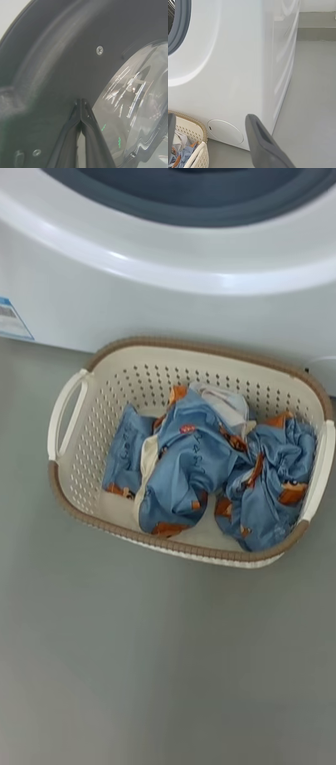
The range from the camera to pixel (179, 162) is 408 mm.
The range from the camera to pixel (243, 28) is 297 mm.
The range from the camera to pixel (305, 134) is 591 mm.
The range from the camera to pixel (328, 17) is 1164 mm.
